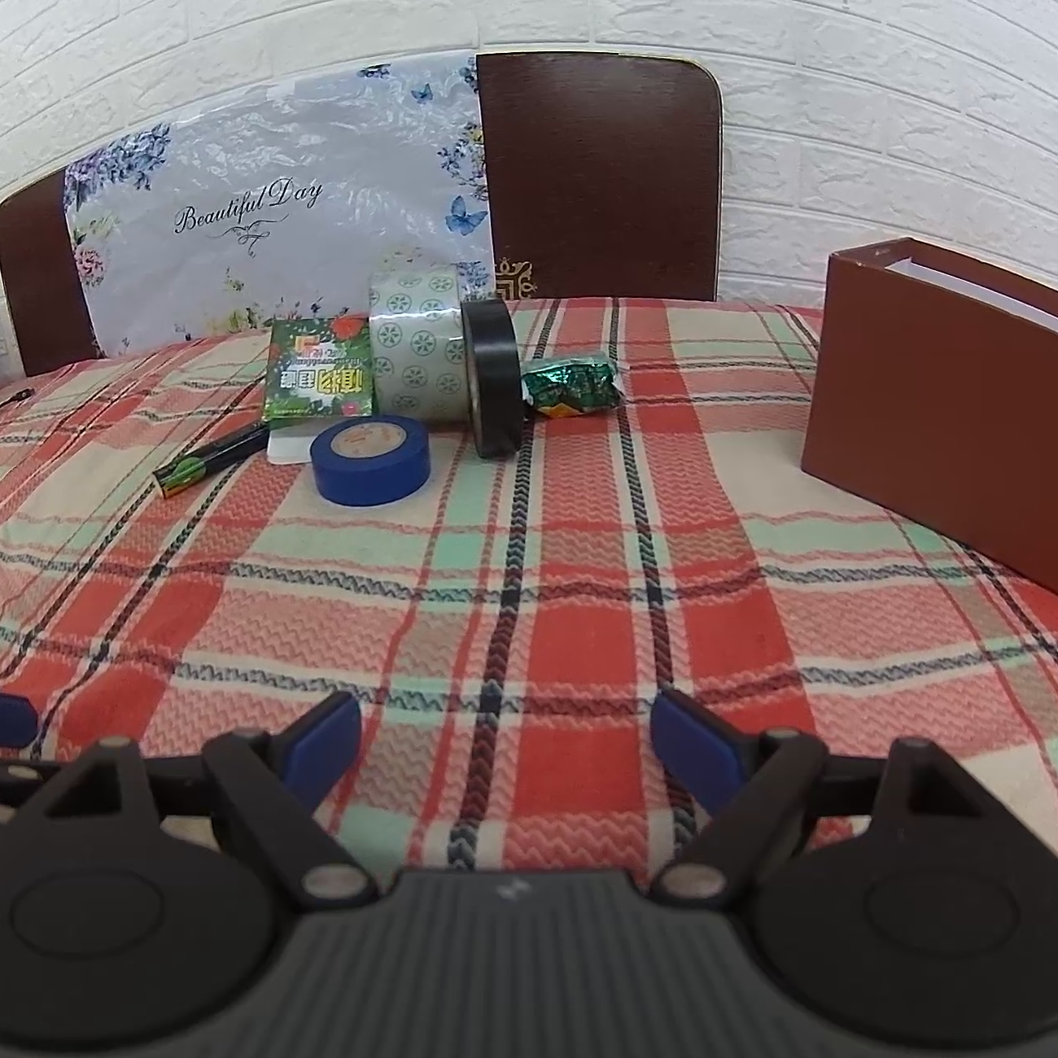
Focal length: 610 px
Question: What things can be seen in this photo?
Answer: Tape rolls, a pen-like object, a green packet, a shiny green wrapper, a brown box, a plaid cloth and a gripper

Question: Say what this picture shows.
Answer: A gripper points toward a few small items and a brown box on a surface covered with a plaid cloth.

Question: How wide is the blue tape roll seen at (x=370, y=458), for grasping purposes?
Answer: Just about 5.4 centimetres.

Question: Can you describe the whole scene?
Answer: A red, cream and green plaid cloth covers a surface, with several rolls of tape and other small items grouped toward the back and a reddish-brown box on the right. Behind it are a dark brown panel partly covered by a flowered sheet and a white brick-patterned wall. A dark gripper with blue-padded fingers fills the bottom of the view.

